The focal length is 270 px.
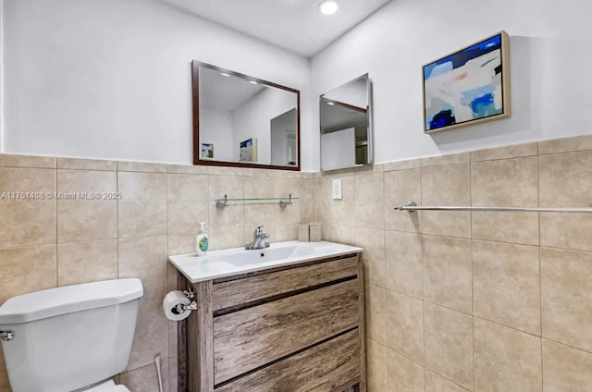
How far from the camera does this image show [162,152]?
1498mm

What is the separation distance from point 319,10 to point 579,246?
1.67 m

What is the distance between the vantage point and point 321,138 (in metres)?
2.00

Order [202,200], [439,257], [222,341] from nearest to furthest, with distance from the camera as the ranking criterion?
[222,341] < [439,257] < [202,200]

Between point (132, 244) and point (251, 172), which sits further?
point (251, 172)

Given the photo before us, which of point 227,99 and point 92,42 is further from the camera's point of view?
point 227,99

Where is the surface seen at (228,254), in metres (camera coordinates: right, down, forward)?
(-0.38, 0.34, 1.54)

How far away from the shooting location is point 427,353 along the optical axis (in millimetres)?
1349

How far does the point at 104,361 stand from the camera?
1095mm

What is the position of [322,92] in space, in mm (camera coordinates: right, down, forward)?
(199, -779, 2027)

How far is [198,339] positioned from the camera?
1.07 metres

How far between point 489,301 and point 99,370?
1642mm

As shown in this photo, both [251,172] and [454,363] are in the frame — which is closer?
[454,363]

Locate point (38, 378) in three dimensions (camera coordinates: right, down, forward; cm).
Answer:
(-94, 67, 98)

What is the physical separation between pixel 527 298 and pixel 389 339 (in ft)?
2.42

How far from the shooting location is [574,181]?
92 cm

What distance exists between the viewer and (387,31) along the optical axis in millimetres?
1562

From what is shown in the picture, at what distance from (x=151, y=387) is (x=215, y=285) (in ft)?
2.64

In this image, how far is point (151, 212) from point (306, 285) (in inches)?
35.6

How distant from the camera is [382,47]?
1591 mm

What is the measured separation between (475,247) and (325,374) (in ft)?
3.24

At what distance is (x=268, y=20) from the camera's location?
169 centimetres

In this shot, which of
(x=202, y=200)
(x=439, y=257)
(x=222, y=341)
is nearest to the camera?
(x=222, y=341)
